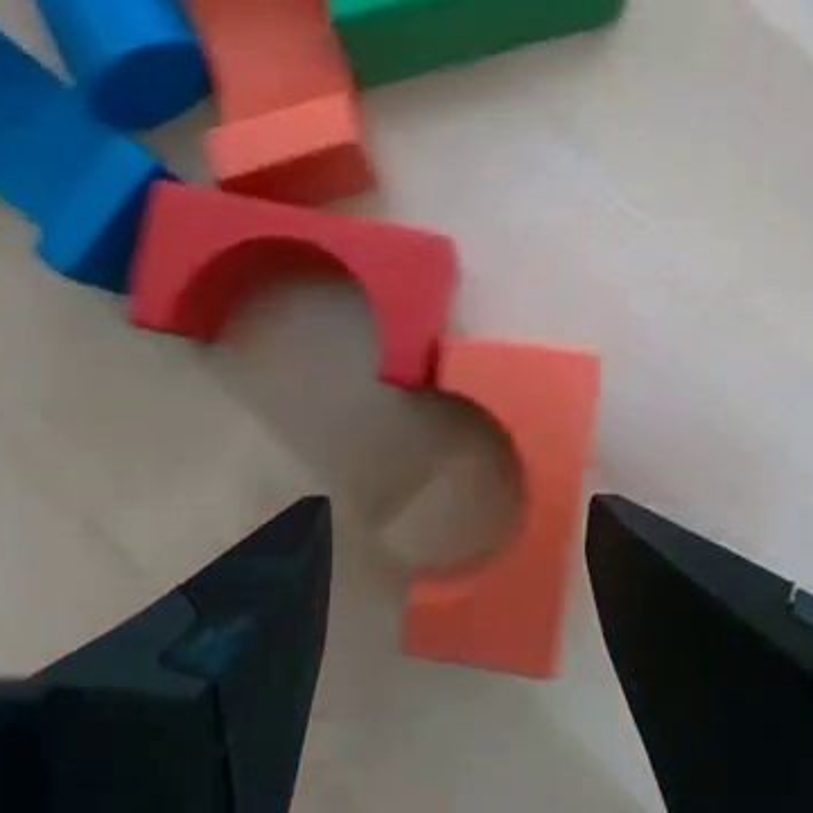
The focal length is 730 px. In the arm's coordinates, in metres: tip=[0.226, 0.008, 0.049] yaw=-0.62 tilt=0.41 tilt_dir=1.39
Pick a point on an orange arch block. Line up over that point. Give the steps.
Orange arch block: at (554, 511)
Where the gripper would land: (492, 489)
Offset right in the picture ≈ 0.013 m
Offset up in the picture ≈ -0.001 m
Picture right, in the arm's axes = (cos(yaw), sin(yaw)) = (cos(-0.62), sin(-0.62)) = (0.814, -0.581)
Picture up, in the arm's axes = (-sin(yaw), cos(yaw)) = (0.581, 0.814)
Move = offset right × picture right + offset up × picture up = 0.013 × (0.814, -0.581) + (-0.001) × (0.581, 0.814) = (0.010, -0.008) m
Goal = tip + move = (0.226, 0.008) + (0.010, -0.008) = (0.236, 0.000) m
Length of the move = √(0.010² + (-0.008)²) = 0.013 m
Already lined up (within 0.02 m)? 0.013 < 0.02, so yes
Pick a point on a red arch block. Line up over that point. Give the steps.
Red arch block: at (324, 229)
Where the gripper would land: (492, 489)
Offset right in the picture ≈ -0.031 m
Offset up in the picture ≈ 0.053 m
Picture right, in the arm's axes = (cos(yaw), sin(yaw)) = (cos(-0.62), sin(-0.62)) = (0.814, -0.581)
Picture up, in the arm's axes = (-sin(yaw), cos(yaw)) = (0.581, 0.814)
Move = offset right × picture right + offset up × picture up = -0.031 × (0.814, -0.581) + 0.053 × (0.581, 0.814) = (0.006, 0.061) m
Goal = tip + move = (0.226, 0.008) + (0.006, 0.061) = (0.232, 0.069) m
Length of the move = √(0.006² + 0.061²) = 0.061 m
Already lined up (within 0.02 m)? 0.061 ≥ 0.02, so no
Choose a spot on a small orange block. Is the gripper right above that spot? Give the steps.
Small orange block: at (281, 102)
Where the gripper would land: (492, 489)
Offset right in the picture ≈ -0.043 m
Offset up in the picture ≈ 0.083 m
Picture right, in the arm's axes = (cos(yaw), sin(yaw)) = (cos(-0.62), sin(-0.62)) = (0.814, -0.581)
Picture up, in the arm's axes = (-sin(yaw), cos(yaw)) = (0.581, 0.814)
Move = offset right × picture right + offset up × picture up = -0.043 × (0.814, -0.581) + 0.083 × (0.581, 0.814) = (0.013, 0.093) m
Goal = tip + move = (0.226, 0.008) + (0.013, 0.093) = (0.239, 0.101) m
Length of the move = √(0.013² + 0.093²) = 0.094 m
Lined up (within 0.02 m)? 0.094 ≥ 0.02, so no
